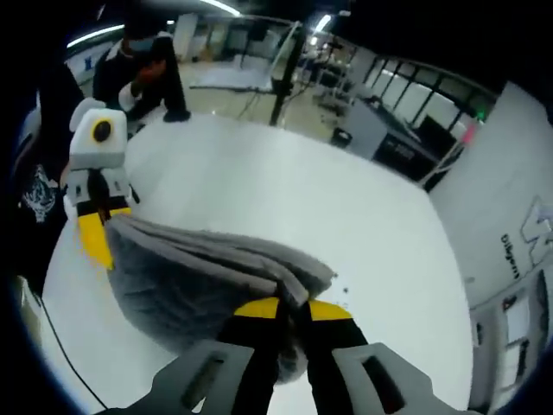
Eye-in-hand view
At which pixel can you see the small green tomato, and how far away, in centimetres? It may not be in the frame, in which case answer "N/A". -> N/A
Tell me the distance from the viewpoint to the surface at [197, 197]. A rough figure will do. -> Approx. 31 cm.
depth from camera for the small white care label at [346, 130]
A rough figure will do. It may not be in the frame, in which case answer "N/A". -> N/A
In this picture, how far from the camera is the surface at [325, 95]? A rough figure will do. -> Approx. 357 cm.
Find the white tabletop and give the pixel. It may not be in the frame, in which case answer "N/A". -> [285, 199]
